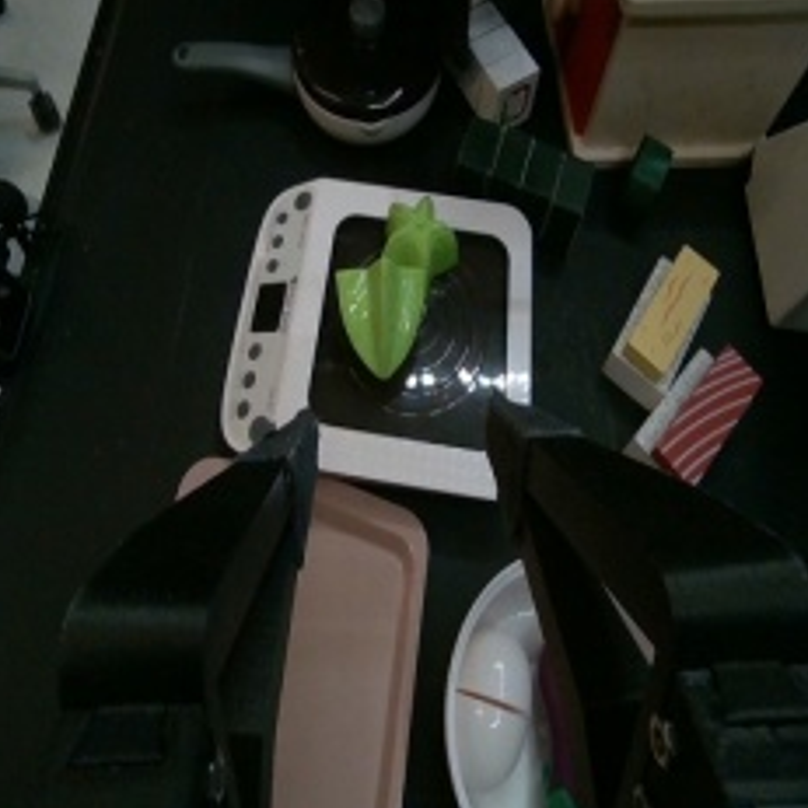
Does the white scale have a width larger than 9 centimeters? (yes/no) Yes.
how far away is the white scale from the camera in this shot 31.5 centimeters.
